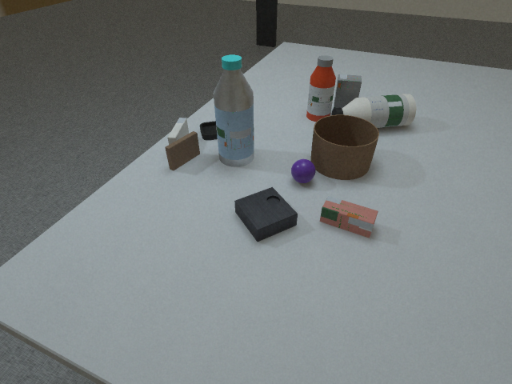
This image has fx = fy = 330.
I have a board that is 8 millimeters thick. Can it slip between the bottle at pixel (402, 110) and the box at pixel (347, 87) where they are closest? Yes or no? yes
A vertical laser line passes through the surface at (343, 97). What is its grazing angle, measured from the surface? around 0°
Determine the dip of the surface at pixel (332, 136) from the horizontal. around 88°
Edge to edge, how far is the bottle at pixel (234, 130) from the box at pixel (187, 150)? around 37 millimeters
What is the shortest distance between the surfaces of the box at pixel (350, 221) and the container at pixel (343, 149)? around 79 millimeters
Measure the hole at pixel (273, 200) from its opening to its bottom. around 5 millimeters
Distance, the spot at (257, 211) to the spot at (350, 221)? around 128 millimeters
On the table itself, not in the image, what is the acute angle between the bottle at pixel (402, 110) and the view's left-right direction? around 9°
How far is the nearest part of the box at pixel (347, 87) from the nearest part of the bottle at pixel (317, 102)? around 7 millimeters
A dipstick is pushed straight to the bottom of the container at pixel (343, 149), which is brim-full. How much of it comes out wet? around 64 millimeters
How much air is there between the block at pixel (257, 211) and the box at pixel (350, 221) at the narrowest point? around 35 millimeters
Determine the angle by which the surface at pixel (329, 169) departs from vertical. around 2°
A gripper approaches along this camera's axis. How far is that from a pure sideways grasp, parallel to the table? around 40°
